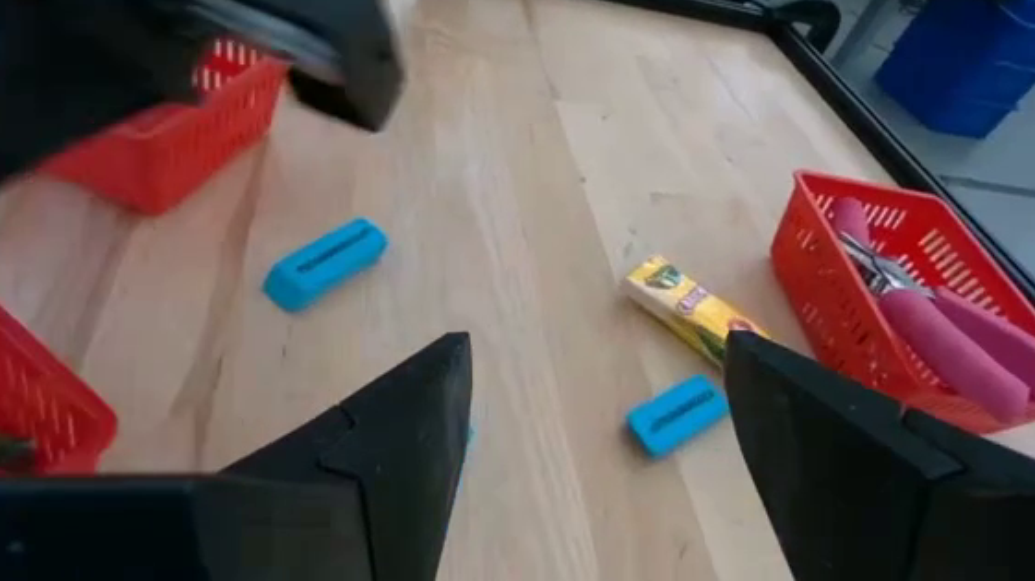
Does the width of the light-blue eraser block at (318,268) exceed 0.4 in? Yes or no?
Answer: yes
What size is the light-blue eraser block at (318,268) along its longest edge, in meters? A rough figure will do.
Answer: ~0.06 m
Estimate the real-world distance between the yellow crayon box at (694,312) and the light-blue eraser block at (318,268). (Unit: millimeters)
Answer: ~182 mm
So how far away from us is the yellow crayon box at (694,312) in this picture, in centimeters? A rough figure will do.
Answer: ~30 cm
